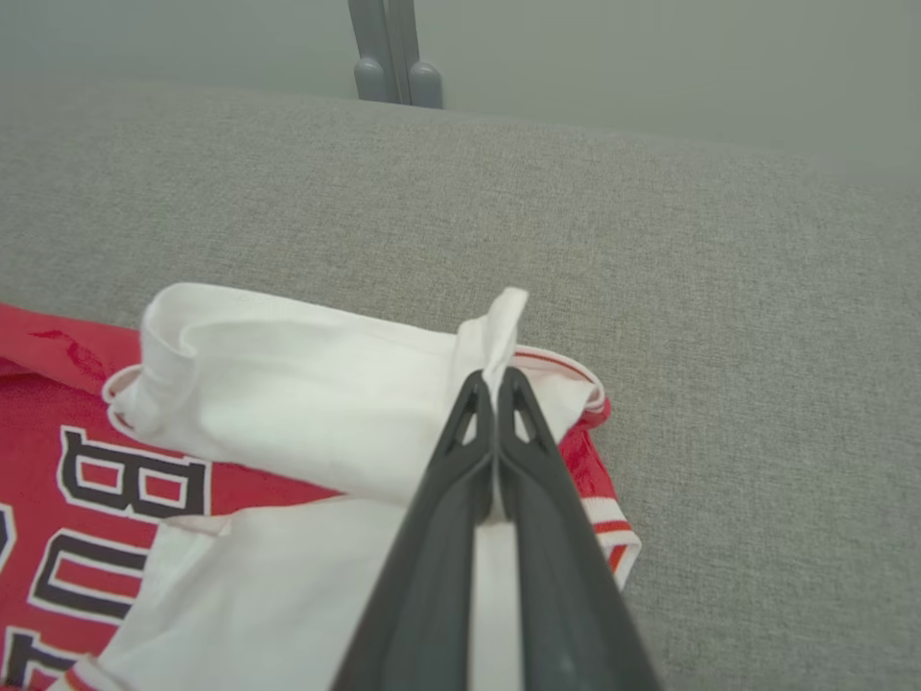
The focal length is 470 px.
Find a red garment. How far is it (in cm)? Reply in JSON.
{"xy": [19, 500], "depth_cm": 17.0}
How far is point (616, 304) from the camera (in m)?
0.221
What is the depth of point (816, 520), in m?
0.174
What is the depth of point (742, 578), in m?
0.163
